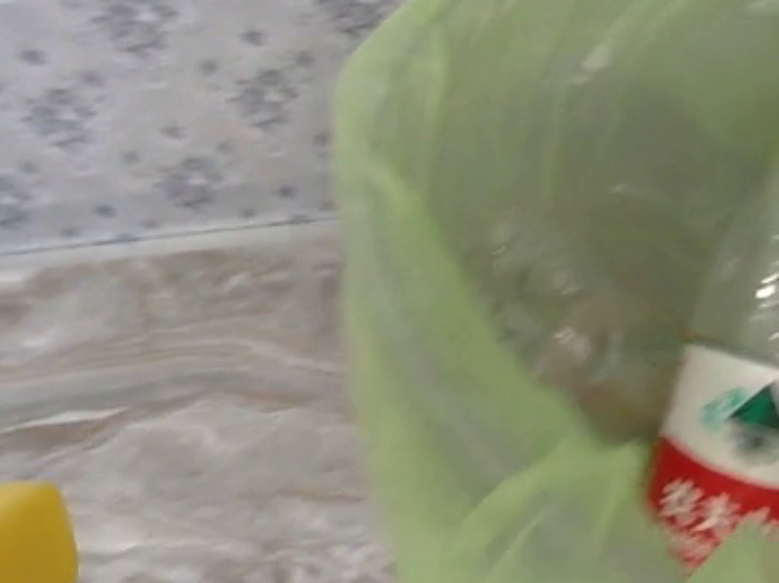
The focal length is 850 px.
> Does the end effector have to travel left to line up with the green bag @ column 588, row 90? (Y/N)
N
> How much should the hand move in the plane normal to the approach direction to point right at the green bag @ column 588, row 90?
right: 0.045 m, down: 0.037 m
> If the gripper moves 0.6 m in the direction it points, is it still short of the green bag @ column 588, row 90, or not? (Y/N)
N
